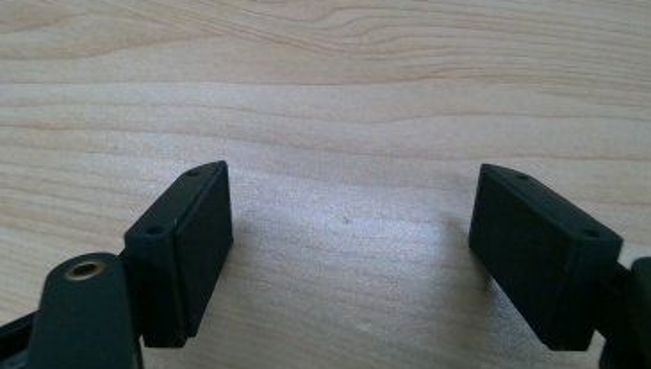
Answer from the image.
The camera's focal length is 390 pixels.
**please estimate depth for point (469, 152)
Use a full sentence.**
Point (469, 152) appears at a camera distance of 4.7 inches.

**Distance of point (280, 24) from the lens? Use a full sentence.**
The scene depth at point (280, 24) is 5.7 inches.

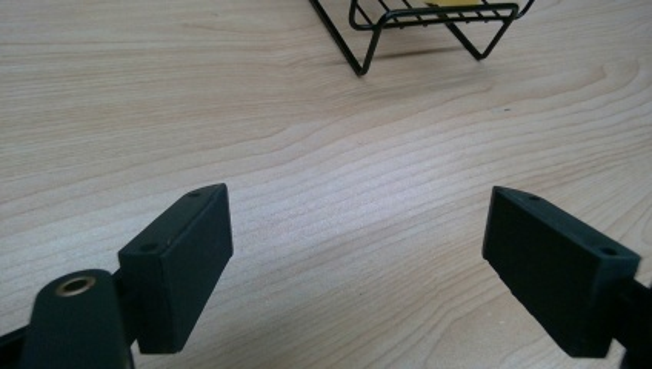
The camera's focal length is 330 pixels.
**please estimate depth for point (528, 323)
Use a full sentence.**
Point (528, 323) appears at a camera distance of 5.9 inches.

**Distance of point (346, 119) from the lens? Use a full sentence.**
The scene depth at point (346, 119) is 7.6 inches.

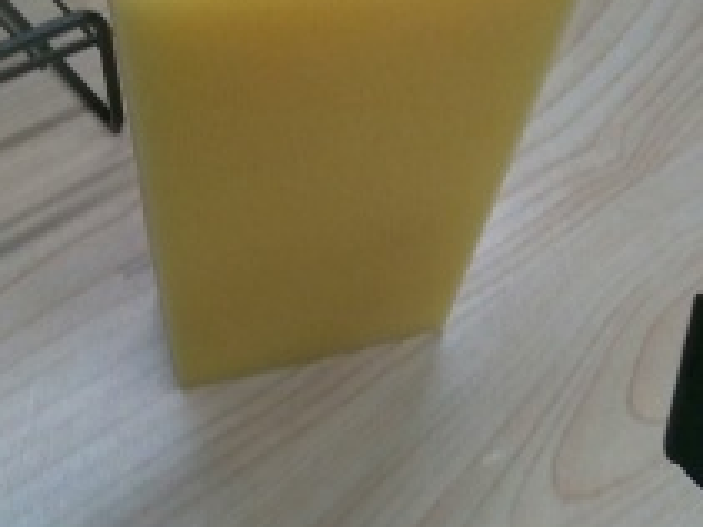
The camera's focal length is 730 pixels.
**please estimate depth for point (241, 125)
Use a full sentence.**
Point (241, 125) appears at a camera distance of 4.3 inches.

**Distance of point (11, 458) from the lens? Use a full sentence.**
The scene depth at point (11, 458) is 6.1 inches.

